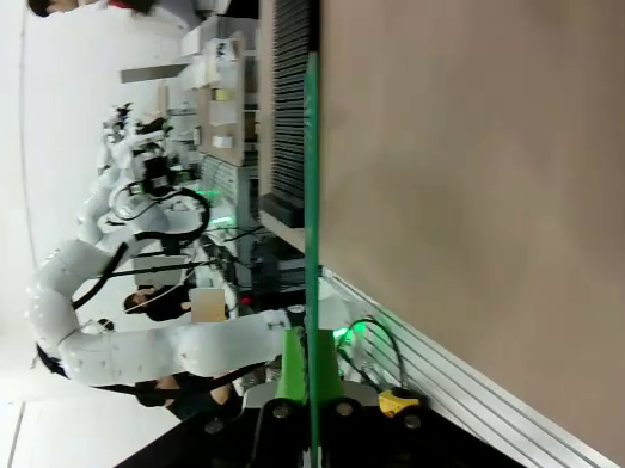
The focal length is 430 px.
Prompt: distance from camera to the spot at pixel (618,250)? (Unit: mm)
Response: Roughly 263 mm.

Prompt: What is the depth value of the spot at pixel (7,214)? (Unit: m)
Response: That's 4.102 m.

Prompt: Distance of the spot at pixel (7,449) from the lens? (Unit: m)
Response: The camera is 2.614 m from the spot at pixel (7,449).

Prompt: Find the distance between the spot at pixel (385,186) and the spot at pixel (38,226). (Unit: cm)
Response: Around 502.8 cm, point to point.

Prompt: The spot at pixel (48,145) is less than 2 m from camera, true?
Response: No

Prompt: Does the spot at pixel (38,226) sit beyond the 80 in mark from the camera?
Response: Yes

